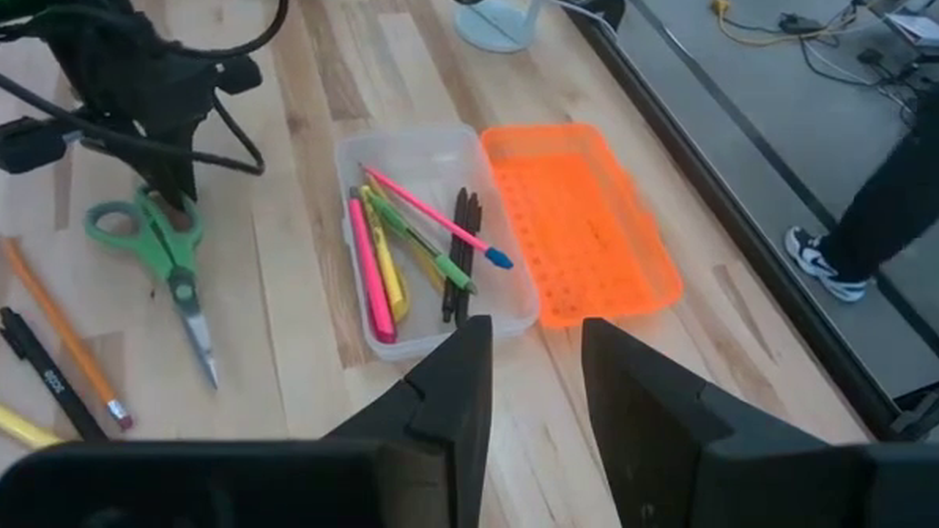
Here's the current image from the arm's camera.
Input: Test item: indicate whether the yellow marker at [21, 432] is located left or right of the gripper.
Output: left
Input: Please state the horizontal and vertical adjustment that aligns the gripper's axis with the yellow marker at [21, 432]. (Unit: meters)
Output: left: 0.297 meters, then down: 0.158 meters
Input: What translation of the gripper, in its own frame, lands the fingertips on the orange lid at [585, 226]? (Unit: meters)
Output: right: 0.080 meters, then down: 0.097 meters, then forward: 0.378 meters
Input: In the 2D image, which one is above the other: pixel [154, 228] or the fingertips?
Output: pixel [154, 228]
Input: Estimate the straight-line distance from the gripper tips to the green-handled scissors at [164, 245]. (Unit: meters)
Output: 0.393 meters
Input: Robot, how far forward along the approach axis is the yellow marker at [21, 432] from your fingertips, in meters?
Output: 0.155 meters
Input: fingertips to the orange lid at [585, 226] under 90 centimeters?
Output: yep
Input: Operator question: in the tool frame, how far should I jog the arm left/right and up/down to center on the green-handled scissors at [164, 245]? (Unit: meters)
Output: left: 0.266 meters, then down: 0.081 meters
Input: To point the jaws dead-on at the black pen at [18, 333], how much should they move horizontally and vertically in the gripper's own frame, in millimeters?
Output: left: 327 millimeters, then down: 116 millimeters
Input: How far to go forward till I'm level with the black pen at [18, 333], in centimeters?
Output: 20.3 centimeters
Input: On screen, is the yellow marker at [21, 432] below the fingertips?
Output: yep
